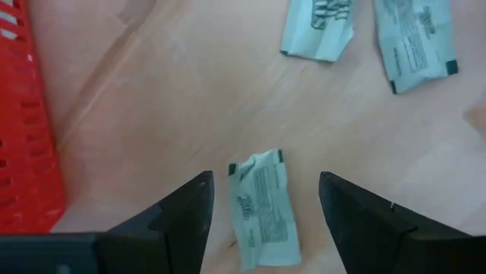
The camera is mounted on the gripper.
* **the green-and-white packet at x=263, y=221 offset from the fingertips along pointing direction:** 7 mm
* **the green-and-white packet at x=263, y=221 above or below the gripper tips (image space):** below
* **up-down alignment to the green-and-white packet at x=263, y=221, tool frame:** 26 mm down
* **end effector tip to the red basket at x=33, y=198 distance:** 99 mm
